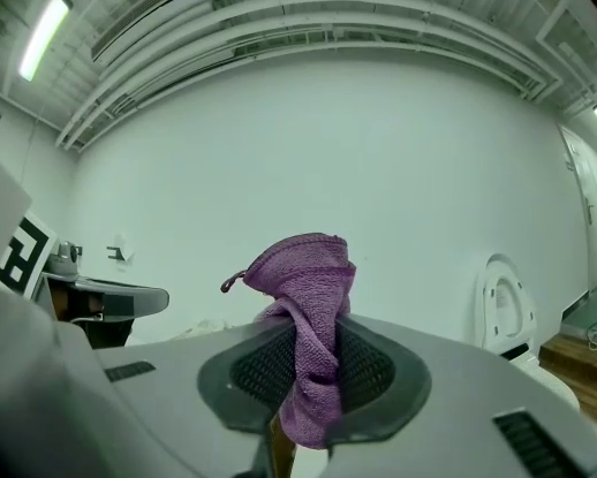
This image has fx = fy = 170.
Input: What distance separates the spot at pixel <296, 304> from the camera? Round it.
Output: ~4 inches.
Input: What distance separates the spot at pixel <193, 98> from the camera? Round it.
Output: ~45 inches.
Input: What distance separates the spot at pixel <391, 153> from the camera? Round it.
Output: ~33 inches.
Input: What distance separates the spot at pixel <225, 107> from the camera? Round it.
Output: ~42 inches.
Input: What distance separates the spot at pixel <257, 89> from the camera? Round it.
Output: ~41 inches.
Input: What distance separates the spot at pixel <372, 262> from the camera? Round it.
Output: ~31 inches.
